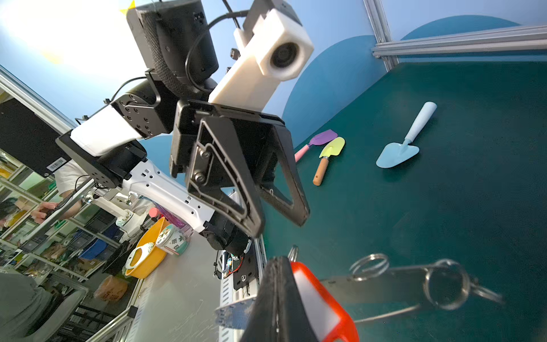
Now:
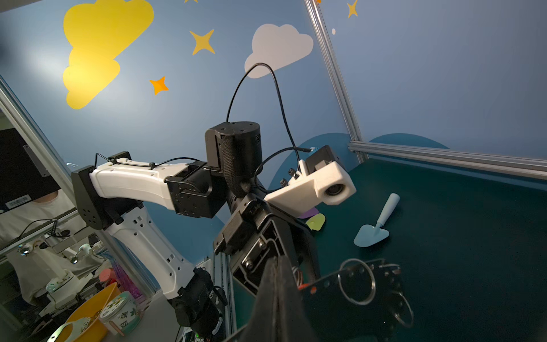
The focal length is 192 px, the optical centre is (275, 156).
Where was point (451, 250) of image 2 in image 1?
[498, 161]
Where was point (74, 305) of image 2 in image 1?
[141, 233]
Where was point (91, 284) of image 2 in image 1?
[148, 218]
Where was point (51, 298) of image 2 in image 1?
[123, 230]
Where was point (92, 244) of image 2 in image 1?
hidden
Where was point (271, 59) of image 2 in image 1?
out of view
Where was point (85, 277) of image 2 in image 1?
[143, 214]
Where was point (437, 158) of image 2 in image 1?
[497, 44]
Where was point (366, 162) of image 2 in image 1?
[395, 68]
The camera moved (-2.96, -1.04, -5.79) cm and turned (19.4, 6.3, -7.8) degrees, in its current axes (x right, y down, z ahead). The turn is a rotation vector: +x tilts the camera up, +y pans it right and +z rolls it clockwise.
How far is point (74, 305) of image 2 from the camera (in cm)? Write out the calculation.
Same point in image 1: (141, 233)
Lens distortion: small, but non-square pixels can throw off triangulation
Depth by eye ≈ 95.0 cm
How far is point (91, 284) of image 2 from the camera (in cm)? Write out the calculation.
Same point in image 1: (148, 218)
Lens distortion: small, but non-square pixels can throw off triangulation
Depth by eye ≈ 98.1 cm
